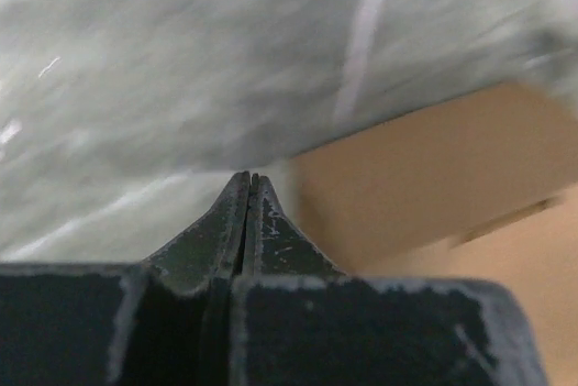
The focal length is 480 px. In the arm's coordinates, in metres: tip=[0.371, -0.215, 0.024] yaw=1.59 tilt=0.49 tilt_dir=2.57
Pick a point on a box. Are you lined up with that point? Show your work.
Box: at (467, 168)
Spot straight below the gripper: (245, 164)
Offset right in the image ≈ 0.058 m
Offset up in the image ≈ 0.010 m
Image right, in the arm's axes = (cos(yaw), sin(yaw)) = (cos(1.59), sin(1.59)) = (-0.019, 1.000)
Image up, in the arm's axes = (-sin(yaw), cos(yaw)) = (-1.000, -0.019)
Move = offset right * image right + offset up * image up = 0.058 * (-0.019, 1.000) + 0.010 * (-1.000, -0.019) = (-0.011, 0.058) m
Target = tip + move = (0.371, -0.215) + (-0.011, 0.058) = (0.360, -0.157) m
Length of the move = sqrt((-0.011)^2 + 0.058^2) = 0.059 m
Lined up (within 0.02 m)? 0.059 >= 0.02, so no
